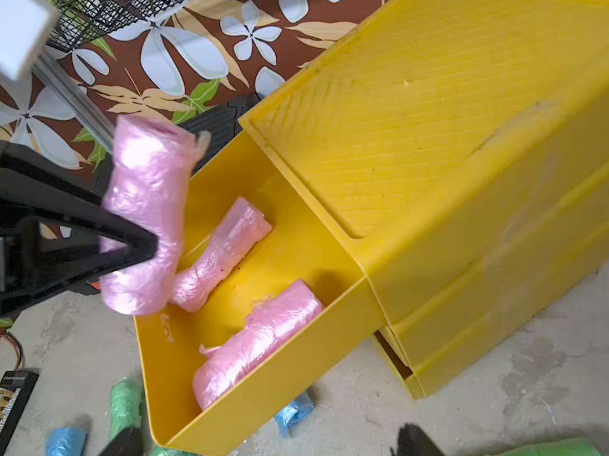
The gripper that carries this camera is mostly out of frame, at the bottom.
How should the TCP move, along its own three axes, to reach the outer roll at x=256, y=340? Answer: left 0.8 centimetres; down 7.5 centimetres; forward 12.3 centimetres
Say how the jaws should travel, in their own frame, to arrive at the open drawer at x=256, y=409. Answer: left 0.7 centimetres; down 9.8 centimetres; forward 9.3 centimetres
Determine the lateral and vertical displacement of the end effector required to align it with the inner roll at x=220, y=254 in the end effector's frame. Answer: left 4.0 centimetres; down 6.2 centimetres
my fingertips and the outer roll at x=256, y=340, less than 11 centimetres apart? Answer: nope
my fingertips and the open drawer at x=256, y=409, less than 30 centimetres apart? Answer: yep
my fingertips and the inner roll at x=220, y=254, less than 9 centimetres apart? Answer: nope
